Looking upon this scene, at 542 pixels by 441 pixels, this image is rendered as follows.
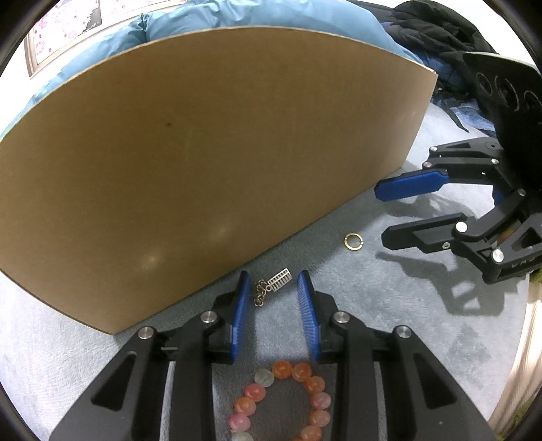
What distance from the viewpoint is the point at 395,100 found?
0.09m

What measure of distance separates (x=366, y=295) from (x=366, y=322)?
0.054ft

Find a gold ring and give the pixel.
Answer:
[353, 242]

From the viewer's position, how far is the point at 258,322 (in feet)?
0.33

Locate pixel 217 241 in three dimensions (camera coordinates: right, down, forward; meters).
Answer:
(-0.023, 0.005, 0.087)

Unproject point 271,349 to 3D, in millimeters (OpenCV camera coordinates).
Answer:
(0, 59, 92)

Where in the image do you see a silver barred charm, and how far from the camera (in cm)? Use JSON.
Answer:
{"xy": [280, 280], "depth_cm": 11.4}

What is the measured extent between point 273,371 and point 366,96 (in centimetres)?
13.4

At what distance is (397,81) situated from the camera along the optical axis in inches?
2.94

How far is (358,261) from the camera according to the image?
0.401ft

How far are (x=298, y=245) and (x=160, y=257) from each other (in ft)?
0.27

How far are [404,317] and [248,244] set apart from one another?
101 millimetres

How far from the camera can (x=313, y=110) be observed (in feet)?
0.21

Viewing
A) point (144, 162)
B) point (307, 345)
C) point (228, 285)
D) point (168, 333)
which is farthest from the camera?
point (228, 285)

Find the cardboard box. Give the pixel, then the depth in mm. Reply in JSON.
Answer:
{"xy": [203, 163], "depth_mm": 56}

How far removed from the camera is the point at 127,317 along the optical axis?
85mm

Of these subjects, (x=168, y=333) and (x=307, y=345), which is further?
(x=307, y=345)

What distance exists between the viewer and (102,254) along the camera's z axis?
0.175ft

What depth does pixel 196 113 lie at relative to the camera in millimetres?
43

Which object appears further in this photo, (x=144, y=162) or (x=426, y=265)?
(x=426, y=265)
